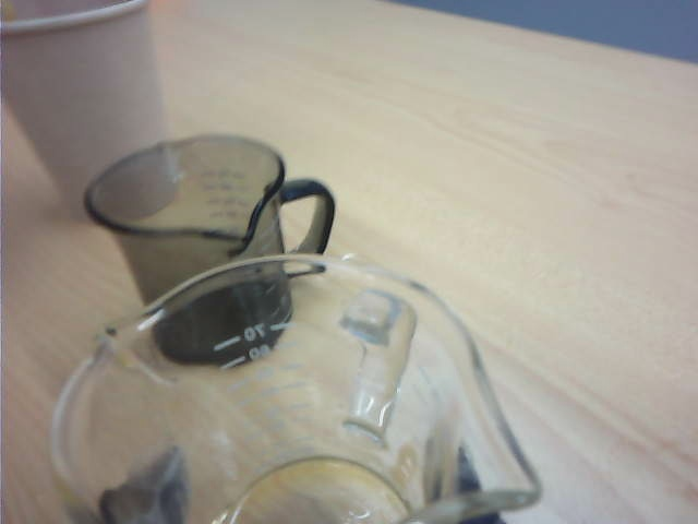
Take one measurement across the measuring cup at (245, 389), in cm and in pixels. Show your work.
Real size ≈ 14.3 cm
Endpoints: (63, 389), (491, 389)
Size in the image = 491 − 63 = 428 px
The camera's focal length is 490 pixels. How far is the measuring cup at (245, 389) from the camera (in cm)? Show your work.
Distance from the camera = focal length × real size ÷ size in the image = 490 × 14.3 ÷ 428 = 16.4 cm
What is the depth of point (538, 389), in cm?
16.4
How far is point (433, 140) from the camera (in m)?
0.302
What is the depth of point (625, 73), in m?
0.375
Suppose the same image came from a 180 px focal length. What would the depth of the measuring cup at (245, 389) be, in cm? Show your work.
Distance from the camera = focal length × real size ÷ size in the image = 180 × 14.3 ÷ 428 = 6.0 cm
